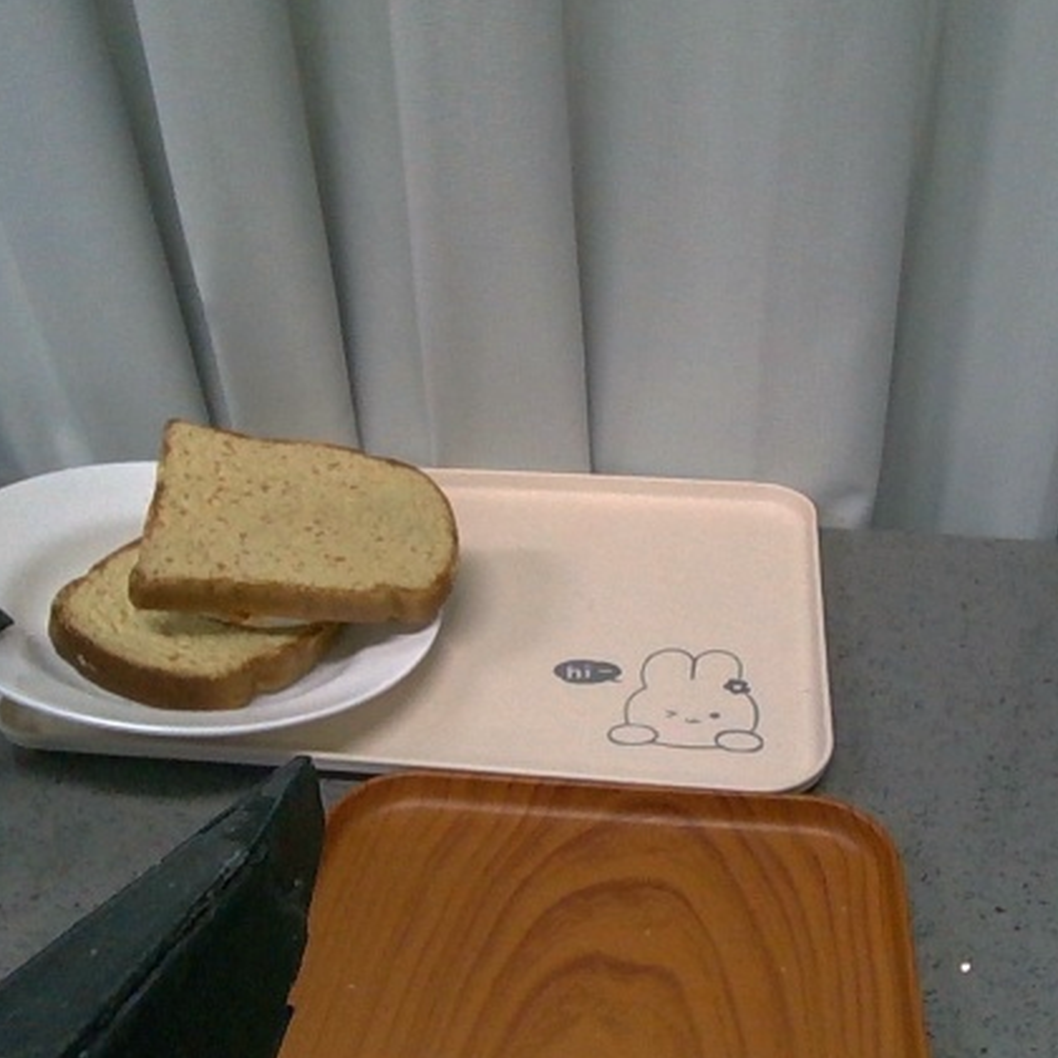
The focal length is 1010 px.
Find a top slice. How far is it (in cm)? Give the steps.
Pixel: (265, 530)
Opposite edges: (148, 512), (457, 560)
Apparent size = √((457 − 148)² + (560 − 512)²) = 313 px
Real size ≈ 14.1 cm
Depth = focal length × real size / apparent size = 1010 × 14.1 / 313 = 45.5 cm
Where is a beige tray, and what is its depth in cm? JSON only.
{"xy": [628, 638], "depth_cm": 51.8}
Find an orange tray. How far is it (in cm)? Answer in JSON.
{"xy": [545, 961], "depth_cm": 35.3}
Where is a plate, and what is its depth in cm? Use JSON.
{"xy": [8, 550], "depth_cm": 49.6}
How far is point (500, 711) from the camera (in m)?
0.471
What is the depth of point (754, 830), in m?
0.403
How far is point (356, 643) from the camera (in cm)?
48.2
